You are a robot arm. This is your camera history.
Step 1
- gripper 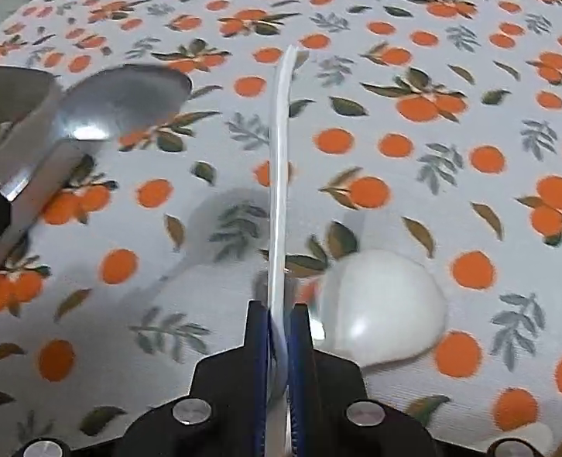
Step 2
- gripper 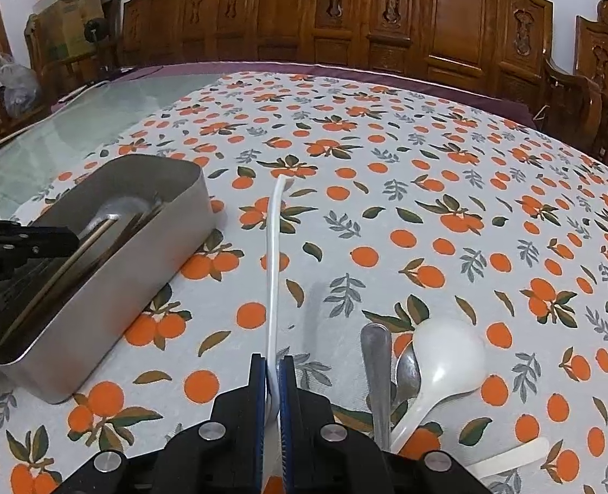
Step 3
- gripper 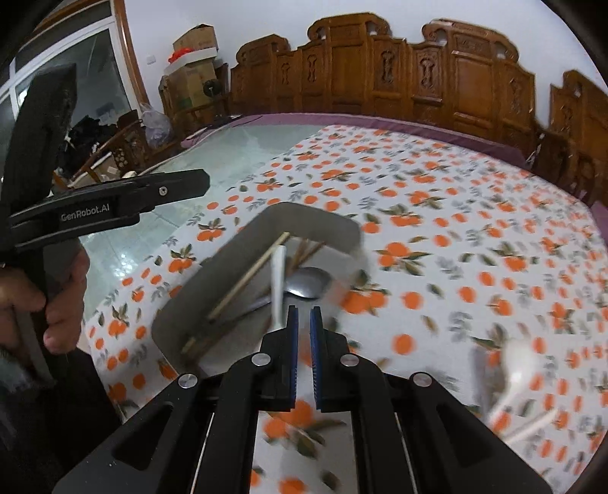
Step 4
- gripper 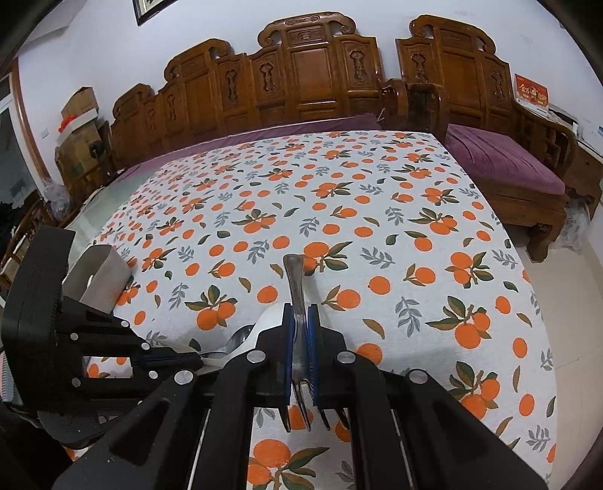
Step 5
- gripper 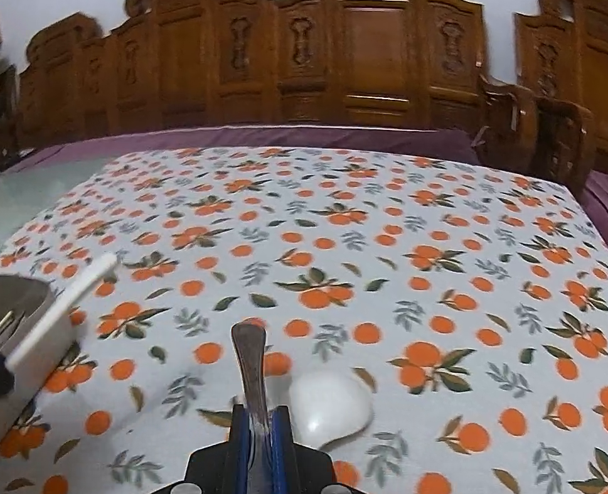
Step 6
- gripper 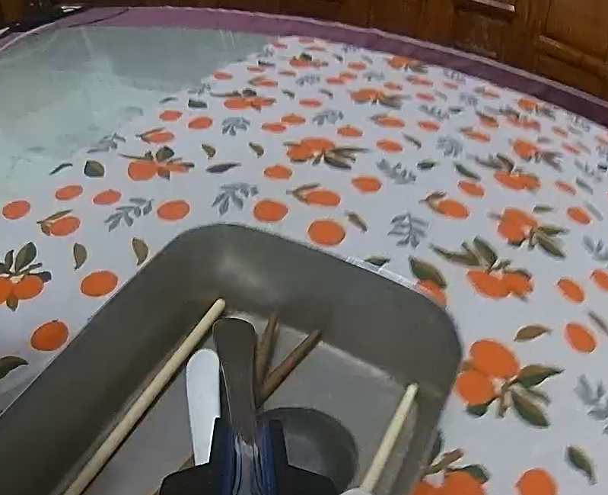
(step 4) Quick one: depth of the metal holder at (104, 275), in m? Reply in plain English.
The depth is 0.236 m.
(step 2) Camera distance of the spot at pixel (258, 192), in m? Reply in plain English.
Close to 0.312 m.
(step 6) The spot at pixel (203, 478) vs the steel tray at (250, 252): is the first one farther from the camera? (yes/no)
No
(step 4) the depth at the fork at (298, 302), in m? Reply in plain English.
I'd estimate 0.130 m.
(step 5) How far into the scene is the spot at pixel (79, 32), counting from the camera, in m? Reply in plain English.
I'd say 1.360 m.
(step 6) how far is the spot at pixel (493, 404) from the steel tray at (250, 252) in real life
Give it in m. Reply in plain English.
roughly 0.133 m
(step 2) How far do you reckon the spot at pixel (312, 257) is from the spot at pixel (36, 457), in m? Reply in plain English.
About 0.243 m, straight-line.
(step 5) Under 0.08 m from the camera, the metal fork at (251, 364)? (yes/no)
No
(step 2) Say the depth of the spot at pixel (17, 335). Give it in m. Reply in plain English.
That's 0.191 m.
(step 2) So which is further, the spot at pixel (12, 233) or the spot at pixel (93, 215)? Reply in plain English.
That's the spot at pixel (93, 215).
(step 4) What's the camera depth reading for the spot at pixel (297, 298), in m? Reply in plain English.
0.132 m or so.
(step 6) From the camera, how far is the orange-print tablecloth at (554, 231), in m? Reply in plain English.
0.309 m.
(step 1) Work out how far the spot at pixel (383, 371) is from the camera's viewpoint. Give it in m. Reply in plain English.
Around 0.183 m.
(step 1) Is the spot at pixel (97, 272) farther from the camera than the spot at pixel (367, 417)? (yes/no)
Yes
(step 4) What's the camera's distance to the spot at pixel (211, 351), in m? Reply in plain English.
Close to 0.190 m.
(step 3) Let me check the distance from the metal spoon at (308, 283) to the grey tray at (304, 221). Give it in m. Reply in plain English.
Roughly 0.076 m.
